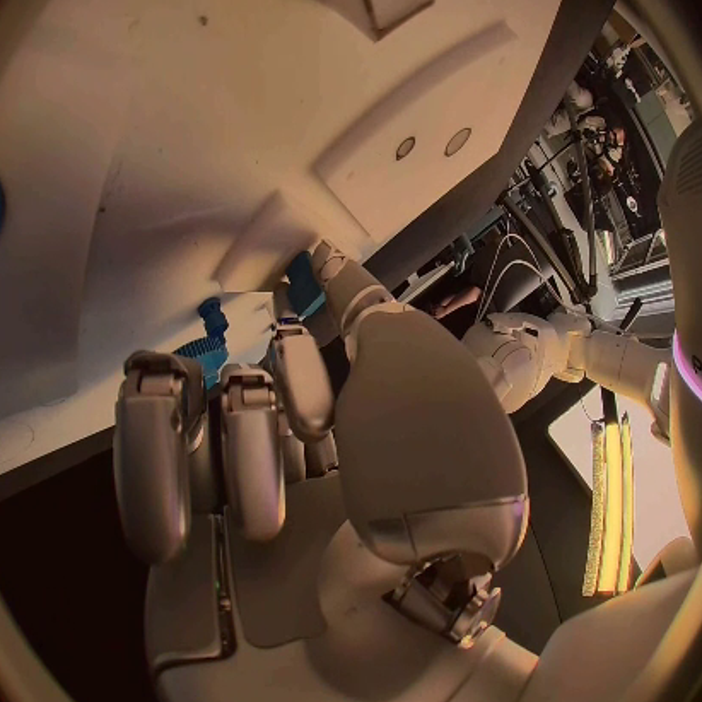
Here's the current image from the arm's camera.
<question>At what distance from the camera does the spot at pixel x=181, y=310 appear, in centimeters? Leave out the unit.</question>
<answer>10.1</answer>
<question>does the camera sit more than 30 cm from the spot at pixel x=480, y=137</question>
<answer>nope</answer>
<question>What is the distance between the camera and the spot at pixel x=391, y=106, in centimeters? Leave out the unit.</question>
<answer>7.0</answer>
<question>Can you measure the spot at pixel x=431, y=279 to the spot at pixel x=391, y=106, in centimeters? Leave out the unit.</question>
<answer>154.3</answer>
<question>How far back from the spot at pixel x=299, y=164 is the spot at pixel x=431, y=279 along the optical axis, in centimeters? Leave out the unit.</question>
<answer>140.8</answer>
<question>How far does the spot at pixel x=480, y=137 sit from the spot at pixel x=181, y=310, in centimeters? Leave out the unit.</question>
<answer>21.5</answer>
